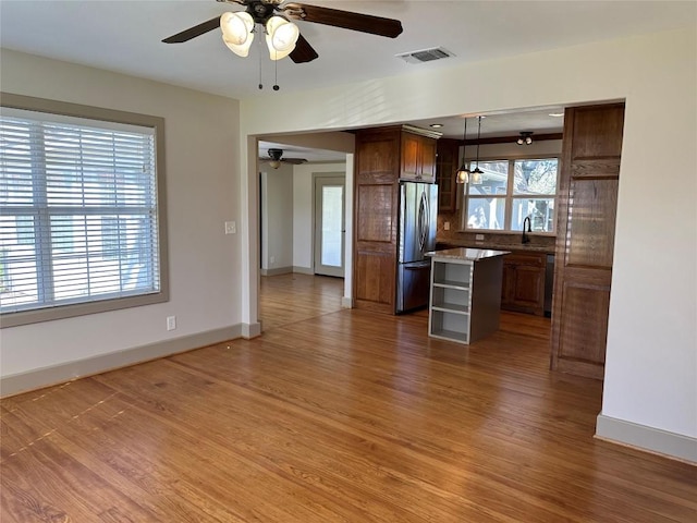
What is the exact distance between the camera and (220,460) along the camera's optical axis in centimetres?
270

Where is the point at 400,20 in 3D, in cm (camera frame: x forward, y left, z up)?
(265, -29, 135)

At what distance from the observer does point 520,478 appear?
2562mm

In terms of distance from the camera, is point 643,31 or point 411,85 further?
point 411,85

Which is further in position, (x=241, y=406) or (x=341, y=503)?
(x=241, y=406)

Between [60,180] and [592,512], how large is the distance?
13.5 feet

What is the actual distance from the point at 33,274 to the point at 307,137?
3321 mm

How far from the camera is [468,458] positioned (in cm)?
277

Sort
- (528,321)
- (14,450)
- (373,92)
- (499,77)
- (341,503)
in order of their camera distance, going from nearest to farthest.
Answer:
(341,503)
(14,450)
(499,77)
(373,92)
(528,321)

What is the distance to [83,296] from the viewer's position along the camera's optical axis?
3.90m

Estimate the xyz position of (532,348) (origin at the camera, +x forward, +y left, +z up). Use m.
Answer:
(4.96, -1.92, -0.91)

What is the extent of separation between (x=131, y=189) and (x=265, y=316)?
2.58 m

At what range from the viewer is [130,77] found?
4031 millimetres

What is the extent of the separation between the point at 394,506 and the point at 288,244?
7.98 meters

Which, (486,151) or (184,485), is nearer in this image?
(184,485)

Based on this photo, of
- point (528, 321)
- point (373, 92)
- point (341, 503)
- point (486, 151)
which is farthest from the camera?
point (486, 151)

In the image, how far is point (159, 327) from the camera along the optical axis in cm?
446

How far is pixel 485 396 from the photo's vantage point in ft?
12.1

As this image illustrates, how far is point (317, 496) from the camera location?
2379 millimetres

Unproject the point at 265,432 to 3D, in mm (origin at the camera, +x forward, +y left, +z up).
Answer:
(3043, 535, -1095)

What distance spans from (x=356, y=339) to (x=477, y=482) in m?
2.75

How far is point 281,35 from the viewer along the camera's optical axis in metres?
2.04

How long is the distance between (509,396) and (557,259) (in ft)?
4.15
